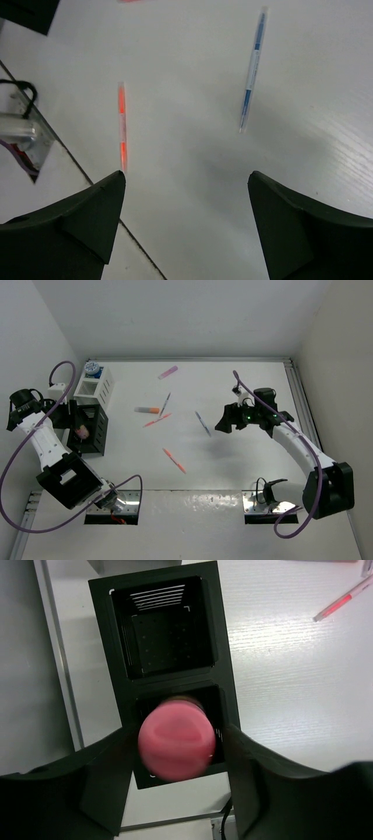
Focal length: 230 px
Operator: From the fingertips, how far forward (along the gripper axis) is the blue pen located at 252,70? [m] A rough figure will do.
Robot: 0.17
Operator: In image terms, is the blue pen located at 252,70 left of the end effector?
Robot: No
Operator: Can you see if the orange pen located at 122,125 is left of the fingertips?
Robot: Yes
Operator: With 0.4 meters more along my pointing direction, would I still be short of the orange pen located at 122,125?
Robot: No
